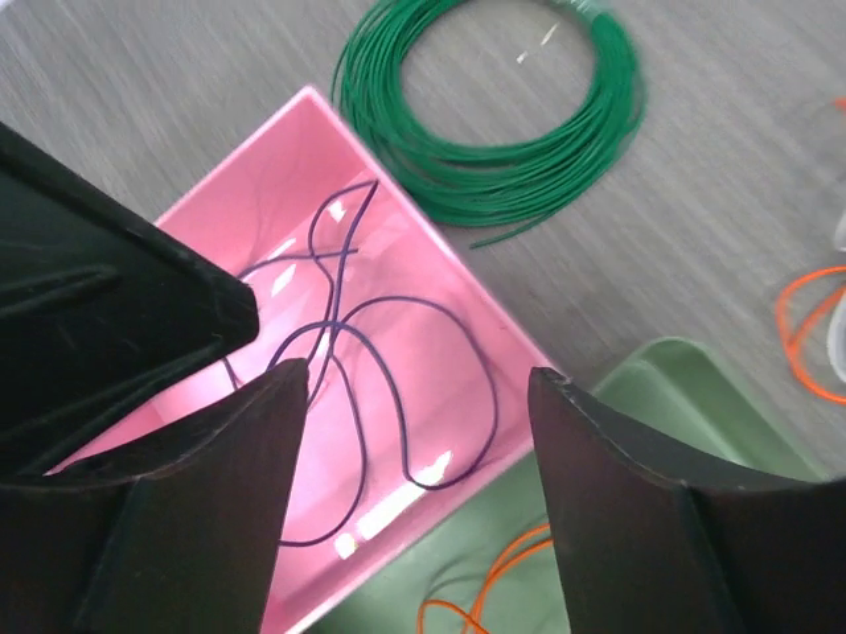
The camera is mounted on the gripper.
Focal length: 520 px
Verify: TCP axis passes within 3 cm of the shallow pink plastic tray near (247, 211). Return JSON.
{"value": false}

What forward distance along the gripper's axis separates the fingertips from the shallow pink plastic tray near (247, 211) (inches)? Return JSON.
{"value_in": 3.7}

